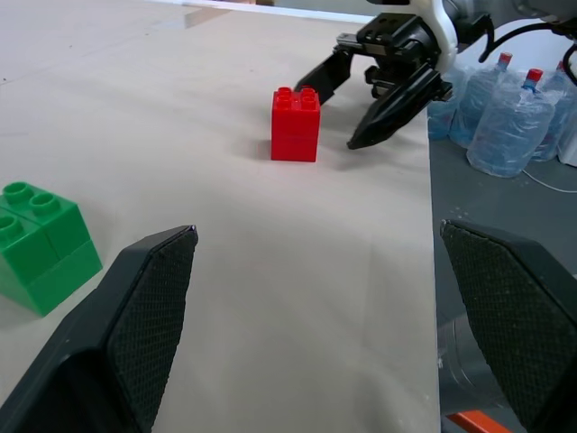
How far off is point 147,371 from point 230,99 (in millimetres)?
297

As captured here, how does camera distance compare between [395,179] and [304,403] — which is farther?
[395,179]

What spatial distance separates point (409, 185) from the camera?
236mm

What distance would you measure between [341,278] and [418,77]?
0.481ft

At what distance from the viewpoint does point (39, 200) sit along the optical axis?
0.14 m

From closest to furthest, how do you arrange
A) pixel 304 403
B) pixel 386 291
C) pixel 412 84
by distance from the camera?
pixel 304 403 < pixel 386 291 < pixel 412 84

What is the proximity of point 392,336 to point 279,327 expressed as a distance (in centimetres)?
4.7

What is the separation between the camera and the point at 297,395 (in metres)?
0.13

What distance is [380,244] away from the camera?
19.0 cm

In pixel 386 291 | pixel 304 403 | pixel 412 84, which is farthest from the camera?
pixel 412 84

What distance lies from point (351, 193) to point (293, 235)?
0.06 m

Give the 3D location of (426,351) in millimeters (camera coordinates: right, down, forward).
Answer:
(55, 54, 142)

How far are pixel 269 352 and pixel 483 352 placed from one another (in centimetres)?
8.1

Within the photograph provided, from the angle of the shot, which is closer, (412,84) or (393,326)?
(393,326)

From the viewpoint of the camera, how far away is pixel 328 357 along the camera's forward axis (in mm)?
138

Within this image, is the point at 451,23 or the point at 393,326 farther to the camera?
the point at 451,23

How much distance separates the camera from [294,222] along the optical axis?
7.89 inches

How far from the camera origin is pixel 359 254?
7.19 inches

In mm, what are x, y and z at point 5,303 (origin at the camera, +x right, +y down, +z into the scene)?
(-124, 37, 151)

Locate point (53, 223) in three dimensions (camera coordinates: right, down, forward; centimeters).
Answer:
(-9.0, 0.2, 13.2)

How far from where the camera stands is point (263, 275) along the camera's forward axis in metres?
0.17

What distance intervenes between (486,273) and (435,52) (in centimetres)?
21.6

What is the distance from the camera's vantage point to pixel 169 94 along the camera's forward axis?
33.0cm
